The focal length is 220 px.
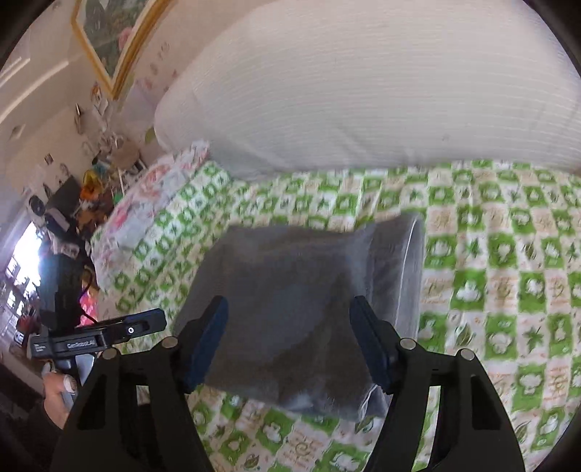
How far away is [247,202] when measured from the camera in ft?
1.592

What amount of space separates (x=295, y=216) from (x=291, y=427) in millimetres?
317

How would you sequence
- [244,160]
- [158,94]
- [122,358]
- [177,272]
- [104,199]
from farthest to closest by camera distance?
1. [104,199]
2. [158,94]
3. [244,160]
4. [177,272]
5. [122,358]

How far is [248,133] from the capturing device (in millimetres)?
508

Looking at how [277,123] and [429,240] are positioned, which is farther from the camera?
[277,123]

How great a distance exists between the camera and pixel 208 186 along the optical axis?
552mm

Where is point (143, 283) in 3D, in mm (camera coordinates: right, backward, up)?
(-344, -441, -105)

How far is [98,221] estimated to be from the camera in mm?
1474

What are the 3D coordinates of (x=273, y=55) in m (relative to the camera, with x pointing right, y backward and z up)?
(-0.029, -0.335, 0.367)

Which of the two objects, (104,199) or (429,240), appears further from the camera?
(104,199)

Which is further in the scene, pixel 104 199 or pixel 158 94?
pixel 104 199

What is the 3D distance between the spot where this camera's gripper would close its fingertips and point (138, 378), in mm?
93

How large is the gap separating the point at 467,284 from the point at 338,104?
0.377 metres

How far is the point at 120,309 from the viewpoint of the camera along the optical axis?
400 millimetres

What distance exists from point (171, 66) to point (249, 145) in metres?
0.660

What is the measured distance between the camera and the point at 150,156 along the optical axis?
1327mm

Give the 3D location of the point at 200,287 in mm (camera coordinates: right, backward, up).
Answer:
(-124, -291, -67)

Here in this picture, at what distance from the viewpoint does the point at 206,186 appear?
549 mm

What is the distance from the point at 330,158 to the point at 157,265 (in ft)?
1.542

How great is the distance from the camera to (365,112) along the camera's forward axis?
1.170ft

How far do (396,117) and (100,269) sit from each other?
2.312 feet

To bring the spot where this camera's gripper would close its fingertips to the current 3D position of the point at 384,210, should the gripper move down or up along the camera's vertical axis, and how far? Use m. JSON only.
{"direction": "up", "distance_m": 0.078}

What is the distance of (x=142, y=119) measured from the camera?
1017 mm

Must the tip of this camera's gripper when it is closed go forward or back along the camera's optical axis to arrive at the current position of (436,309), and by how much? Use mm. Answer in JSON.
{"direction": "forward", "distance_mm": 48}

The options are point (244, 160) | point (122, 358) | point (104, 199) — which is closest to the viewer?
point (122, 358)

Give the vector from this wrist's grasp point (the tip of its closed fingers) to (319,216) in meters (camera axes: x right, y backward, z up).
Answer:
(0.048, -0.230, 0.072)

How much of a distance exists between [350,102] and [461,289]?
365 millimetres
